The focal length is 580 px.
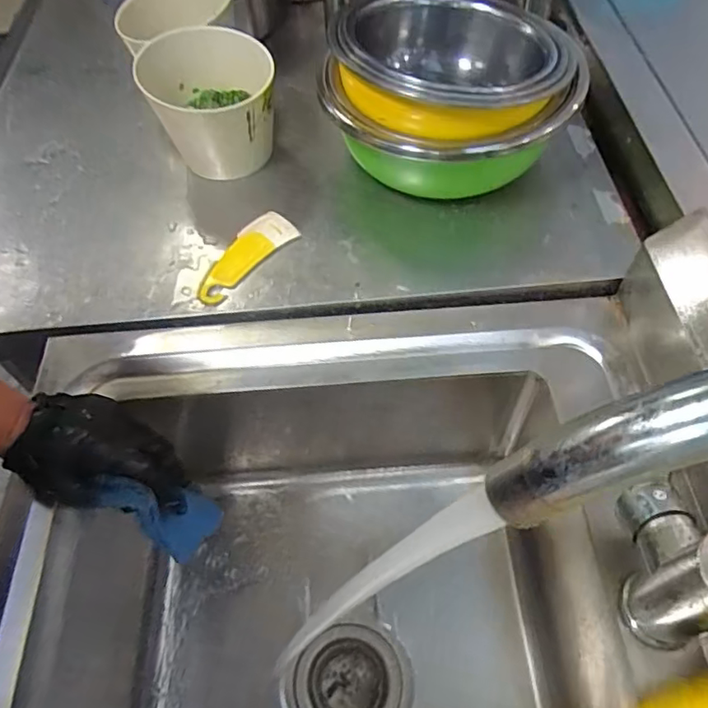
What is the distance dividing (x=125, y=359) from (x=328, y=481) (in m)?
0.283

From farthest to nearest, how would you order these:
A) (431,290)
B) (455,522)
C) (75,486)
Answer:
1. (431,290)
2. (75,486)
3. (455,522)

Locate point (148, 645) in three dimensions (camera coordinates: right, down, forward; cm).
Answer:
(-21.9, 31.0, 61.9)

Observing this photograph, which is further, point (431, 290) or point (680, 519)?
point (431, 290)

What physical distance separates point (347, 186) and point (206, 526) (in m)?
0.390

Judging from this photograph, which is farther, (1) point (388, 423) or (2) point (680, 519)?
(1) point (388, 423)

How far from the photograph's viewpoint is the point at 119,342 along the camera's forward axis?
1.839 ft

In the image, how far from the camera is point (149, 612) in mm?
631

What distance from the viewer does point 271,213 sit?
0.628m

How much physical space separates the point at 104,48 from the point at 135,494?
628 millimetres

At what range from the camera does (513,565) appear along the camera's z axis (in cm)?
62.2

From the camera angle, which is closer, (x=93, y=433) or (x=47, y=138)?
(x=93, y=433)

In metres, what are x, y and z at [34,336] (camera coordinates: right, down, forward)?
(-0.311, -0.017, 0.565)

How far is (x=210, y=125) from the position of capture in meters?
0.626

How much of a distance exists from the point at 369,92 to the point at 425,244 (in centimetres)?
15.6

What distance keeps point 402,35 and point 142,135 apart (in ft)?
1.072

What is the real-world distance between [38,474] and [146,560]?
0.778 feet

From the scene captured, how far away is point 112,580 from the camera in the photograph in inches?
25.28

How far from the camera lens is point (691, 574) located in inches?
13.77

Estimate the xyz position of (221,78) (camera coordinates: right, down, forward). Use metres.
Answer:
(-0.150, -0.312, 0.657)

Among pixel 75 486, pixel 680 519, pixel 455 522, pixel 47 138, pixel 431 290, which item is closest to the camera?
pixel 455 522

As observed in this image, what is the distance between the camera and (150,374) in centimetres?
54.8

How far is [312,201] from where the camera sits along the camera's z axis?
64.3 centimetres
